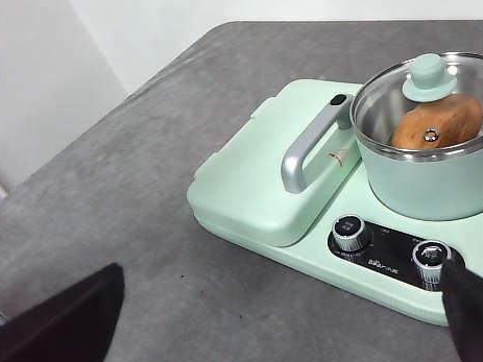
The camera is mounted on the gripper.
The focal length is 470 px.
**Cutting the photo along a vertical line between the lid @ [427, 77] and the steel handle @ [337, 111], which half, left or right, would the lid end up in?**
Right.

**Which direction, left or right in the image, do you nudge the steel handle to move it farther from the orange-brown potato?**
Left.

